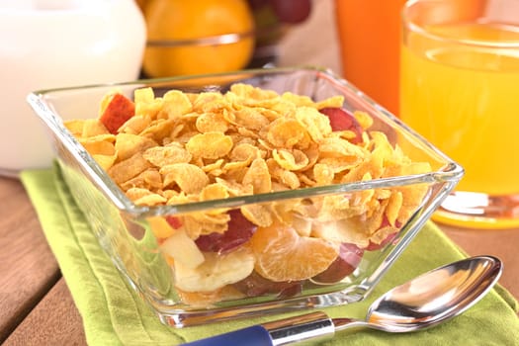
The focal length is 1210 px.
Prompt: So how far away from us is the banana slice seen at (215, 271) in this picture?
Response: about 41.6cm

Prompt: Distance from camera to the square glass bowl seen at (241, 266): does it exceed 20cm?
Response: yes

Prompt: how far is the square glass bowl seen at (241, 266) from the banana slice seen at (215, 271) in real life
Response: about 0.9cm

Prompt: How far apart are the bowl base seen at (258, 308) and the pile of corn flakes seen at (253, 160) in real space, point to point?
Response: about 5.4cm

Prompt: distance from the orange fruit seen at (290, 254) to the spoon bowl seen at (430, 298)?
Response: about 6.0cm

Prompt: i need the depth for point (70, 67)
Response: about 57.4cm

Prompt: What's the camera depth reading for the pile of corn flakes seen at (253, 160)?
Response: about 43.6cm

